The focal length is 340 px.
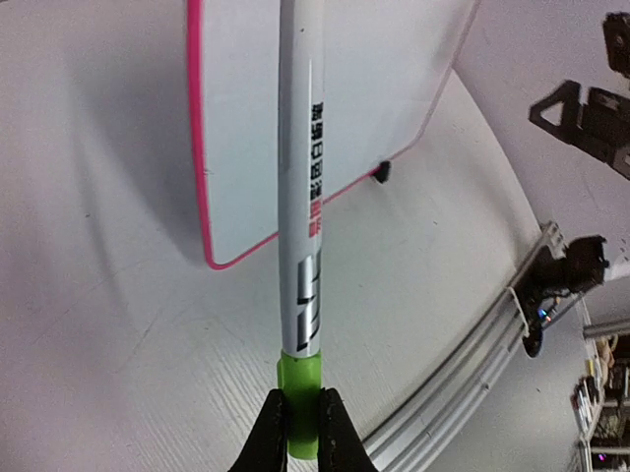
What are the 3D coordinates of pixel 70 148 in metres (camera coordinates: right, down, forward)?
(-0.232, -0.080, 0.268)

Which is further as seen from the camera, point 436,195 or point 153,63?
point 436,195

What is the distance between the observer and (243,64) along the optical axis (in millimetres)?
151

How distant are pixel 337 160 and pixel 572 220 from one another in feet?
2.111

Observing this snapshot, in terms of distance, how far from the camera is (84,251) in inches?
9.94

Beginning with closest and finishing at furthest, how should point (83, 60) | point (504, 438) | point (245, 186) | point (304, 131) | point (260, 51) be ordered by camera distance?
point (304, 131)
point (260, 51)
point (245, 186)
point (83, 60)
point (504, 438)

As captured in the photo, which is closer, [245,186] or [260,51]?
[260,51]

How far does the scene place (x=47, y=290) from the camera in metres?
0.227

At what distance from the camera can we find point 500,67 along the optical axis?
602 mm

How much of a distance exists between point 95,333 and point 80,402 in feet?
0.209

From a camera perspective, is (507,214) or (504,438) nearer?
(504,438)

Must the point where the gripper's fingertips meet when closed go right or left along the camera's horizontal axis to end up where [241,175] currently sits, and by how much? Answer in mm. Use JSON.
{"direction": "left", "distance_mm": 43}

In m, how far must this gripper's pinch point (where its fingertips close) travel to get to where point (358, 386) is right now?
0.270

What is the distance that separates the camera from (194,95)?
0.477ft

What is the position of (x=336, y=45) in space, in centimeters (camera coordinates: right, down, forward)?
(1.9, -11.9, 19.3)

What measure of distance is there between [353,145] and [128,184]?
222 millimetres

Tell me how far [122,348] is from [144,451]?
0.095 m

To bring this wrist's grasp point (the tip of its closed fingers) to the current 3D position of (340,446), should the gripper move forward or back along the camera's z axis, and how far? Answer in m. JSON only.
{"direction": "back", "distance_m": 0.031}

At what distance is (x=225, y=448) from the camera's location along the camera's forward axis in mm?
254

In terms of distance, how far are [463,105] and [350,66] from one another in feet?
1.716

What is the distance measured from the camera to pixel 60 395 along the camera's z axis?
0.206 meters

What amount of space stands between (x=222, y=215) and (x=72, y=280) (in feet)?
0.507

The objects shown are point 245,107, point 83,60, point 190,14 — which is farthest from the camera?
point 83,60

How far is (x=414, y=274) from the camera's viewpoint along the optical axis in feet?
1.355

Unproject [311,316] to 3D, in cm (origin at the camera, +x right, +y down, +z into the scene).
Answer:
(0.1, 2.1, 8.0)

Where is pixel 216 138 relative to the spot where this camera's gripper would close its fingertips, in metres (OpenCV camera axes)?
(-0.050, -0.102, 0.082)

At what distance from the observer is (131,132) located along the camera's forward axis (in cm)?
30.2
